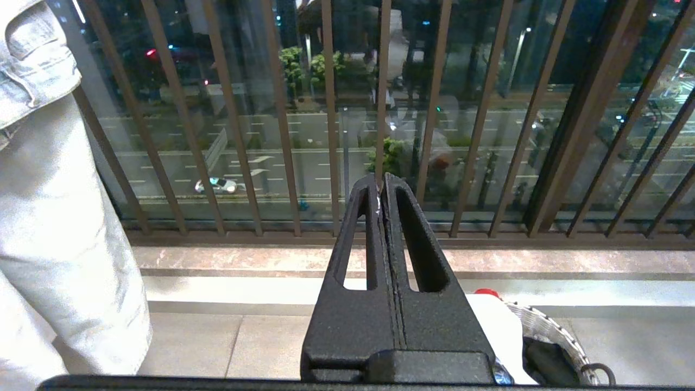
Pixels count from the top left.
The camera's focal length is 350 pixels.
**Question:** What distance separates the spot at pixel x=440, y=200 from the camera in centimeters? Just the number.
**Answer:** 109.8

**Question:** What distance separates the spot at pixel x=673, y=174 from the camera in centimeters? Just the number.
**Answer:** 100.3

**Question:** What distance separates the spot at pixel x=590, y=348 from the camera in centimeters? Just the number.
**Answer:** 117.5

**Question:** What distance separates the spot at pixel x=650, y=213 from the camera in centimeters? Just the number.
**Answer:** 110.9

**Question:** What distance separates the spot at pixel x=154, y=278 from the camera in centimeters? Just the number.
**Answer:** 122.8

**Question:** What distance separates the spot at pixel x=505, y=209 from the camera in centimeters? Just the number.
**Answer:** 110.9

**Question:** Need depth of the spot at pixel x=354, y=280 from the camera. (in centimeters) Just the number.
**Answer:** 117.6

